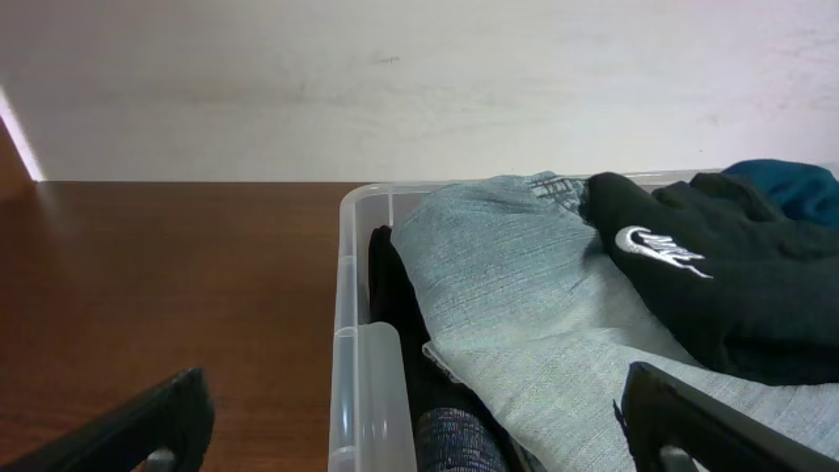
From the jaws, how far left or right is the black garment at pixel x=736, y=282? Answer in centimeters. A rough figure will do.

right: 12 cm

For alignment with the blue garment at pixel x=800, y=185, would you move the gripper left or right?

right

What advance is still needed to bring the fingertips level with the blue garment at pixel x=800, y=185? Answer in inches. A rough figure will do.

8 in

